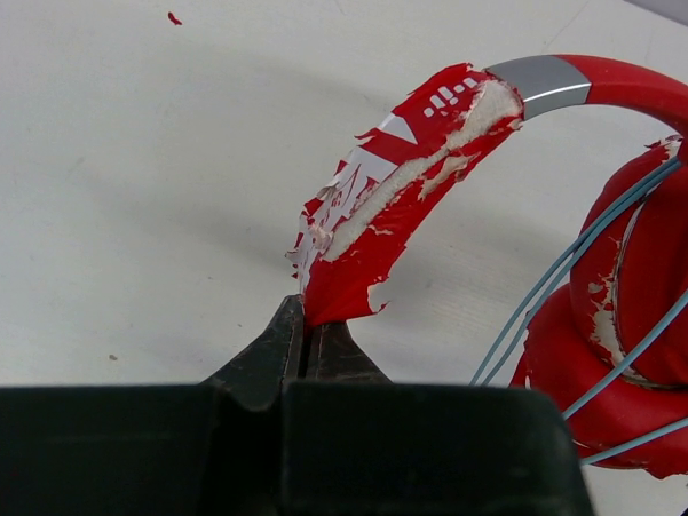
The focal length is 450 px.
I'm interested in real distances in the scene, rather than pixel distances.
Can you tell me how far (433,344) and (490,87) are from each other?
335 millimetres

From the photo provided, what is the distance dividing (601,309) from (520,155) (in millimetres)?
314

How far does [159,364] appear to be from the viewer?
1.213 feet

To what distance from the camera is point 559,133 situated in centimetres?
44.5

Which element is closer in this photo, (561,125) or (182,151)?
(182,151)

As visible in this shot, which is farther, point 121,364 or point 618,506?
point 618,506

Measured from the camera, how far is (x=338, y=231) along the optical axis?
0.106 meters

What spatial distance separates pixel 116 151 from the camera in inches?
15.03

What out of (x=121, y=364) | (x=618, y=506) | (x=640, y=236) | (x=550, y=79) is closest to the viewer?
(x=550, y=79)

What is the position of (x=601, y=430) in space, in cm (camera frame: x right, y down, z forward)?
(9.2, 6.2, 16.0)

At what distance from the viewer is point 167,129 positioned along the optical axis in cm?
39.0

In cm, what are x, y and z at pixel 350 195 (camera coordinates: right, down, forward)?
(0.2, -1.5, 10.6)

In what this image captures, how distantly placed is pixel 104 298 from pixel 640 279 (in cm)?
37.1

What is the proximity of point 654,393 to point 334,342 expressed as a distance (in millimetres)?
125

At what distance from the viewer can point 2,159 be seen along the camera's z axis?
0.367m

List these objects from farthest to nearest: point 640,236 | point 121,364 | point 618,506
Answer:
1. point 618,506
2. point 121,364
3. point 640,236

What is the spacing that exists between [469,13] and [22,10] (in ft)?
1.347

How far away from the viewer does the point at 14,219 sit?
364mm

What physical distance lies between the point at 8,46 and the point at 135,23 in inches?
4.25

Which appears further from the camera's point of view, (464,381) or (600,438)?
(464,381)

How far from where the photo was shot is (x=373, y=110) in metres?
0.420

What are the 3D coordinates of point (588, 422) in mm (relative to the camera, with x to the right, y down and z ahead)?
(88, 59, 163)

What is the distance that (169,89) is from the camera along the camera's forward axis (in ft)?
1.293
